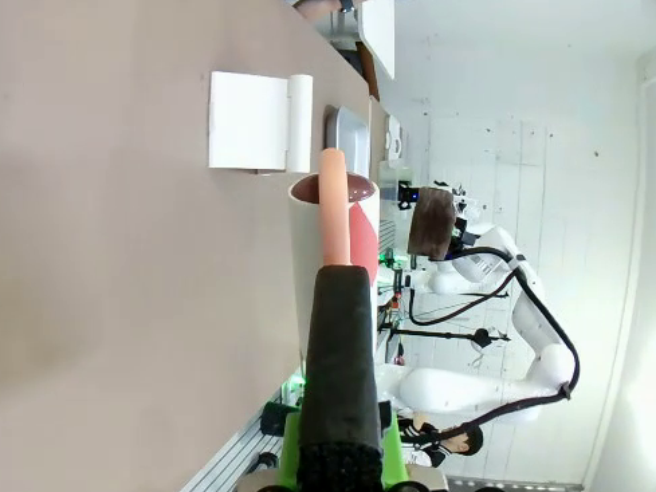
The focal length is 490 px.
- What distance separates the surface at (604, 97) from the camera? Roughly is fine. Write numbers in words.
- Three hundred forty centimetres.
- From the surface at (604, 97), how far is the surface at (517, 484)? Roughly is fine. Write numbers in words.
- Three hundred forty-three centimetres.
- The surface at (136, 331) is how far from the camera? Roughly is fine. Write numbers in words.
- Thirty-nine centimetres.
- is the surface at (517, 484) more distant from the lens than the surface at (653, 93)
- Yes.
